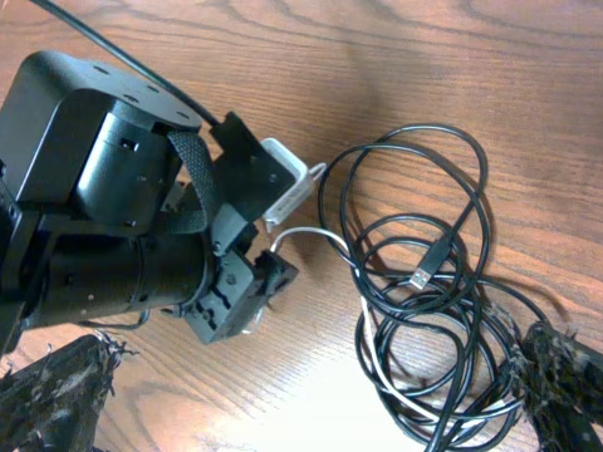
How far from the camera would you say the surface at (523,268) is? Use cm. 30.0 centimetres
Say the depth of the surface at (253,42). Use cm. 46.0 centimetres
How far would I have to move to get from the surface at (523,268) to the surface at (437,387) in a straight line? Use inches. 4.3 inches
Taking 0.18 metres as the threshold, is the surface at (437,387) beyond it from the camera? Yes
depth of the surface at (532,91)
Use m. 0.322 metres
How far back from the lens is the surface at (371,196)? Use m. 0.362 metres
